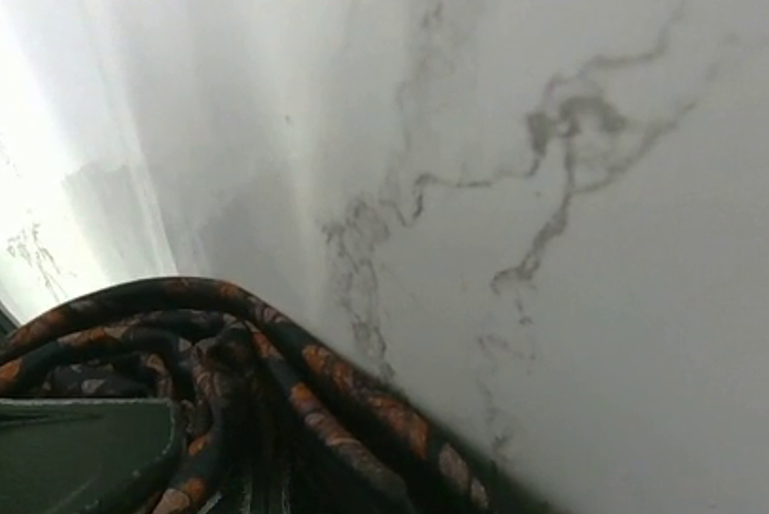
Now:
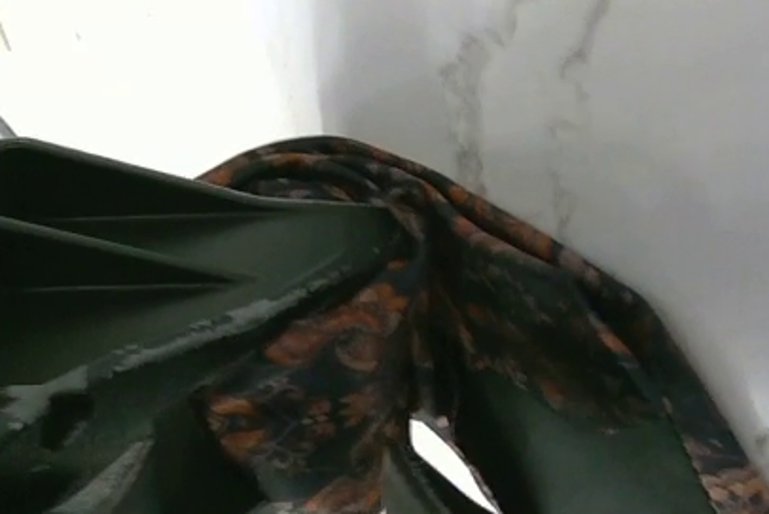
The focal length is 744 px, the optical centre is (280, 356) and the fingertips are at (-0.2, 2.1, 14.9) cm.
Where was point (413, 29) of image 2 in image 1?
[280, 168]
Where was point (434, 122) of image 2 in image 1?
[319, 281]
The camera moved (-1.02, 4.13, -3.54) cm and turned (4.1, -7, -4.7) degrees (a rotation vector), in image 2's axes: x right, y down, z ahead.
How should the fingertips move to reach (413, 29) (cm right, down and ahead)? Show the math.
In image 1: (280, 168)
Lens distortion: small
With the camera's turn undone = (280, 168) rotated by (-4.1, 7, 4.7) degrees = (384, 227)
Disparity in y = 227 - 29 = 198 px
Pixels from centre = 227 - 356 = -129 px
Depth = (focal length · move down - pixels from centre · move ahead) / disparity = (744 · 4.13 - (-129) · (-3.54)) / 198 = (3072.72 - 456.66) / 198 = 2616.06 / 198 = 13.2 cm
Right of the camera = (x - centre x) · depth / focal length = (413 - 280) · 13.2 / 744 = 2.4 cm
Down from the camera = (y - centre y) · depth / focal length = (29 - 356) · 13.2 / 744 = -5.8 cm
Offset = (right, down, depth) - fingertips = (2.4, -5.8, 13.2) - (-0.2, 2.1, 14.9) = (2.6, -7.9, -1.7) cm
Between the fingers? no
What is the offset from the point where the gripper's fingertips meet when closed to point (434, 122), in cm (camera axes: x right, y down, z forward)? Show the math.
In image 1: (319, 281)
Lens distortion: small
With the camera's turn undone = (319, 281) rotated by (-4.1, 7, 4.7) degrees = (415, 341)
Disparity in y = 341 - 122 = 219 px
Pixels from centre = 341 - 356 = -15 px
Depth = (focal length · move down - pixels from centre · move ahead) / disparity = (744 · 4.13 - (-15) · (-3.54)) / 219 = (3072.72 - 53.1) / 219 = 3019.62 / 219 = 13.8 cm
Right of the camera = (x - centre x) · depth / focal length = (434 - 280) · 13.8 / 744 = 2.9 cm
Down from the camera = (y - centre y) · depth / focal length = (122 - 356) · 13.8 / 744 = -4.3 cm
Offset = (right, down, depth) - fingertips = (2.9, -4.3, 13.8) - (-0.2, 2.1, 14.9) = (3.1, -6.4, -1.1) cm
Between the fingers? no
